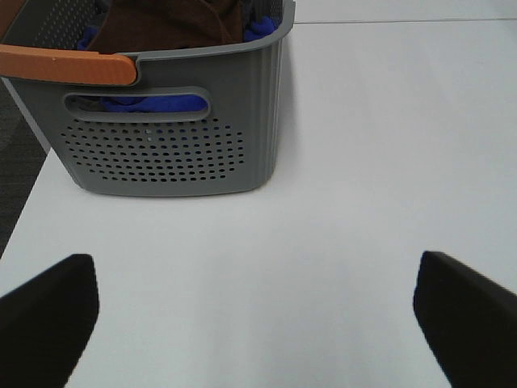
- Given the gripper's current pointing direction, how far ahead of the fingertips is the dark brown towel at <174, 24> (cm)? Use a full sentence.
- The approach-axis offset between the TCP and the dark brown towel at <174, 24> is 40.9 centimeters.
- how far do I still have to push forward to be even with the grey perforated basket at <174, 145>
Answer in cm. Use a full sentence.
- The approach-axis offset between the TCP and the grey perforated basket at <174, 145> is 26.1 centimeters.
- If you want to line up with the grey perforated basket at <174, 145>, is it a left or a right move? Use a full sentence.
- Relative to the end effector, the grey perforated basket at <174, 145> falls on the left.
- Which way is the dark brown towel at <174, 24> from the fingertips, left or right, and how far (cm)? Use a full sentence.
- Centering the tool tip on the dark brown towel at <174, 24> calls for a sideways translation of 9.3 centimeters left.
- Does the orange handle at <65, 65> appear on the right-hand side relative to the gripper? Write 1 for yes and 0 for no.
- 0
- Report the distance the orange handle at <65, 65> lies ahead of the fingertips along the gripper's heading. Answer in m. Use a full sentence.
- Only counting the approach direction, the orange handle at <65, 65> is forward of the fingertip plane by 0.210 meters.
